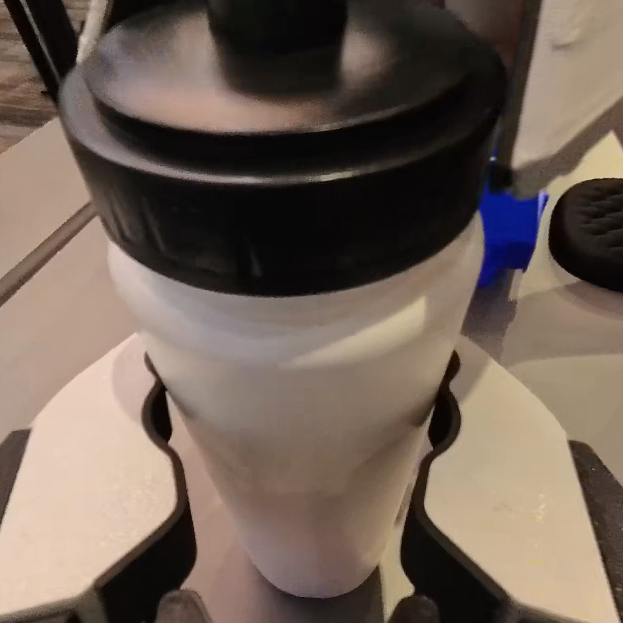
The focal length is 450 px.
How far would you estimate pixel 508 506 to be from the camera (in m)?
0.072

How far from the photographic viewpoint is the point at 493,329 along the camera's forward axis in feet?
1.017

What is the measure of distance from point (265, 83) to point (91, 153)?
0.023 meters

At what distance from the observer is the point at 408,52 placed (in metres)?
0.063

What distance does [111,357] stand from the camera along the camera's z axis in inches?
4.29

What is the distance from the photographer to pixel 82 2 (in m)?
3.675

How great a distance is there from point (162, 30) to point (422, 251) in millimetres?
49

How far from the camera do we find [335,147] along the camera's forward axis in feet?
0.175

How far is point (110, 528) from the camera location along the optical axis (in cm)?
6.5

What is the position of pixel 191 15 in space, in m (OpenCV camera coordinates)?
(-0.018, -0.043, 0.073)

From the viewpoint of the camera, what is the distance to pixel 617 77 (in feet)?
0.178

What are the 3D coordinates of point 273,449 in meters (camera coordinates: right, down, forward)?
(-0.008, 0.028, 0.088)

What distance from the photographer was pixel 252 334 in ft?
0.219

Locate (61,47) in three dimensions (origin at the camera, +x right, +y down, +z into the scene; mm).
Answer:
(-460, -471, 883)

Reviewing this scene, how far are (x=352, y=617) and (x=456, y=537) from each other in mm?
163
